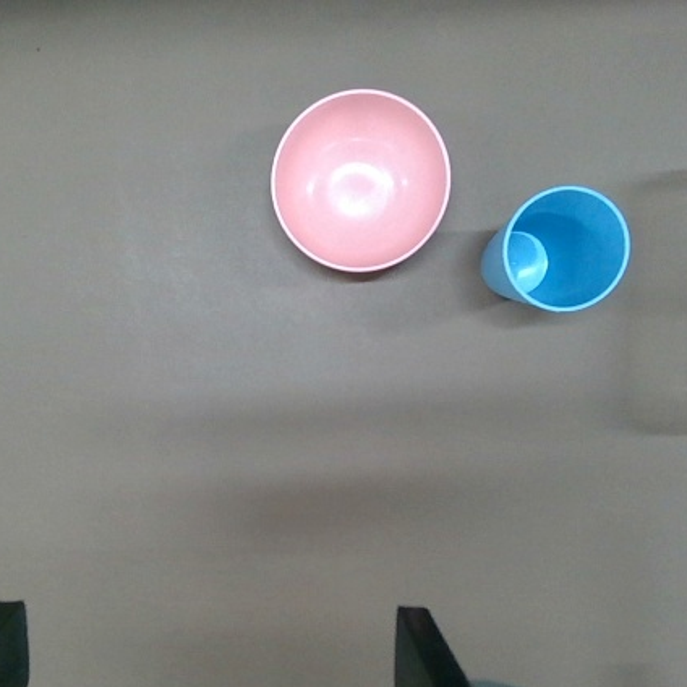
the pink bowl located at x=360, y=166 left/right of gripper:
right
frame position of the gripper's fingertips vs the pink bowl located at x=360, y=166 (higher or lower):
lower
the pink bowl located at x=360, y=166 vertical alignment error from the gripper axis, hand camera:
203 mm up
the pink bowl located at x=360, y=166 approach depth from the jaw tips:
374 mm
